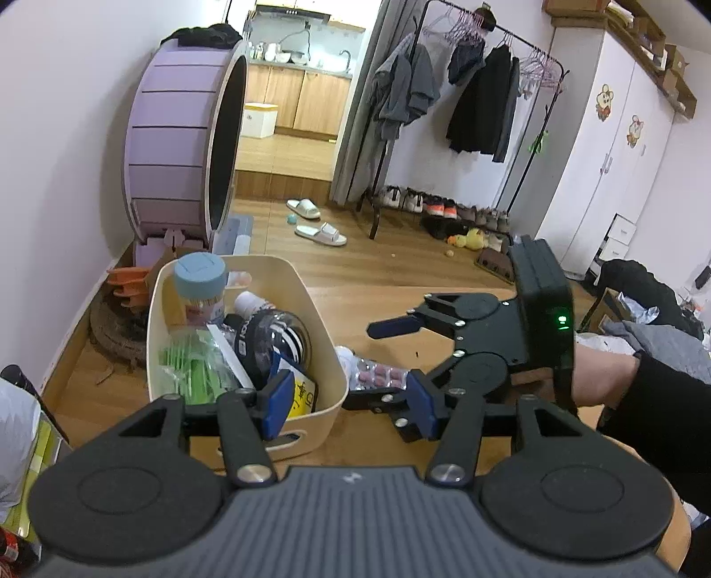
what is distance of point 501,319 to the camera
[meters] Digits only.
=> 0.249
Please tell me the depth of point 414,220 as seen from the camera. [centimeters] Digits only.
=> 222.2
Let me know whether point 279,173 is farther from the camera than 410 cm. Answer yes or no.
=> no
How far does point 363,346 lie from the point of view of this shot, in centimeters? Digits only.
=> 36.6
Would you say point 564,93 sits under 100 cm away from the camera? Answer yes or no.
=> no
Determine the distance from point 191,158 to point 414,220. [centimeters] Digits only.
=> 168.7
